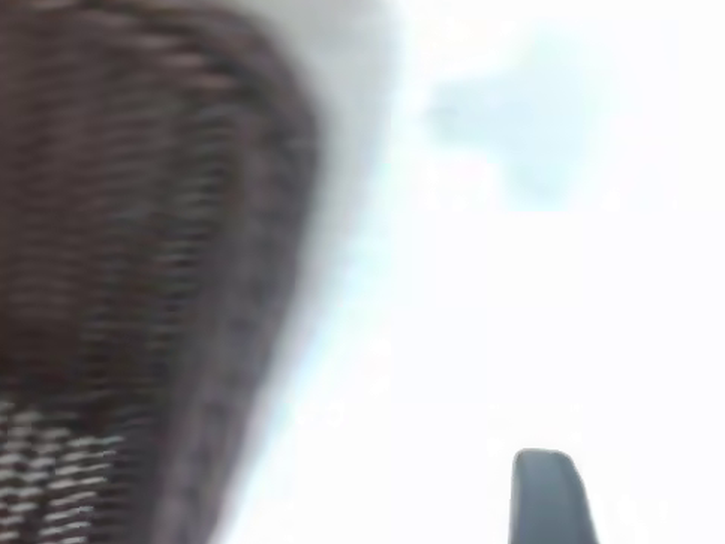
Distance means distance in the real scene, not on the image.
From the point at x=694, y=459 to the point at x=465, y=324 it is 10.0cm.
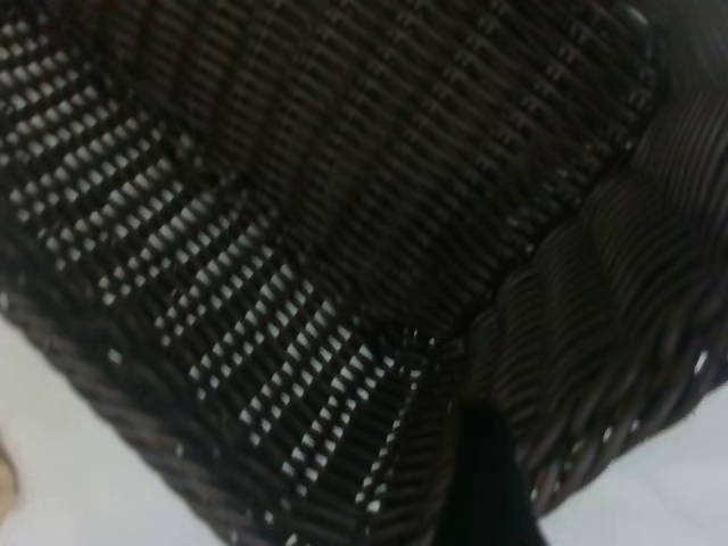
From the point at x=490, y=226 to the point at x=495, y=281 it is 2.0cm.
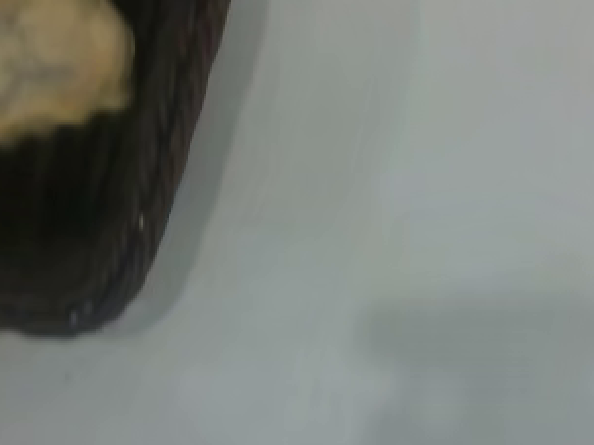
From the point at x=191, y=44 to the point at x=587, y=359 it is 21.9cm.
